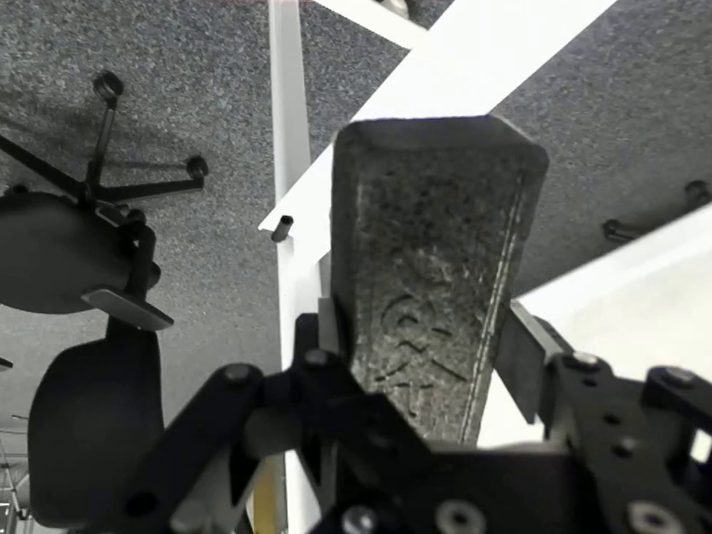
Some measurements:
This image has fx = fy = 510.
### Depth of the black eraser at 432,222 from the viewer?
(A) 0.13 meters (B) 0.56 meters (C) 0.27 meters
A

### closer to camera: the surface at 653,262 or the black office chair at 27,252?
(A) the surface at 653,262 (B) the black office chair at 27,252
A

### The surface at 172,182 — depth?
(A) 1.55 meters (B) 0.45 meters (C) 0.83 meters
A

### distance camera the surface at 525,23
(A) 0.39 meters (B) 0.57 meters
A

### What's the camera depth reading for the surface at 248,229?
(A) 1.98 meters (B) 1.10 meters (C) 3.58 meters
A

